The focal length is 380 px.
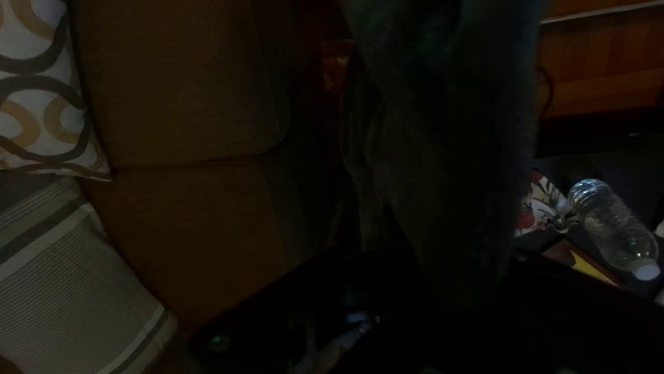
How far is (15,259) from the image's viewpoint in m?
0.643

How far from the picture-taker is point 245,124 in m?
0.650

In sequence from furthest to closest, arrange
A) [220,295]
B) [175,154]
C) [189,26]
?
[220,295] > [175,154] > [189,26]

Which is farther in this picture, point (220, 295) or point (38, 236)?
point (220, 295)

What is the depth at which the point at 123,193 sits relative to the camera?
2.536ft

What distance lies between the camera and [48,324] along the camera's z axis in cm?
72.1

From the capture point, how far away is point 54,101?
1.876 ft

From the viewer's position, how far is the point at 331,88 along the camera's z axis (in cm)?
107.6

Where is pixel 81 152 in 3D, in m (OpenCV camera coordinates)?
(-0.429, -0.061, 0.645)

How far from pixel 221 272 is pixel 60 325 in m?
0.311

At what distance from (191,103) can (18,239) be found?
375 millimetres

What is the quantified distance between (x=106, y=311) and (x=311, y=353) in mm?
883

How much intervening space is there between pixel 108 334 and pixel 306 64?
77.9 centimetres

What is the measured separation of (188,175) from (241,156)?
12.0 cm

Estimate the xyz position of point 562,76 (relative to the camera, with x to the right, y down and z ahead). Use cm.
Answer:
(58.5, -28.9, 97.9)

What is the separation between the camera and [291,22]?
35.03 inches

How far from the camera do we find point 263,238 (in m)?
0.784

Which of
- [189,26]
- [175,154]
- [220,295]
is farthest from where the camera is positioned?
[220,295]

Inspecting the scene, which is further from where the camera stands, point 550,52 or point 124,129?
point 550,52

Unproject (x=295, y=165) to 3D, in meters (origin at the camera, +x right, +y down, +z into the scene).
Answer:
(-0.079, -0.047, 0.782)

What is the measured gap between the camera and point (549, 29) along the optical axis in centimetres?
93.1

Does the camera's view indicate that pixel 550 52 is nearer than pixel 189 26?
No

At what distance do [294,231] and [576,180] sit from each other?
52.2 centimetres
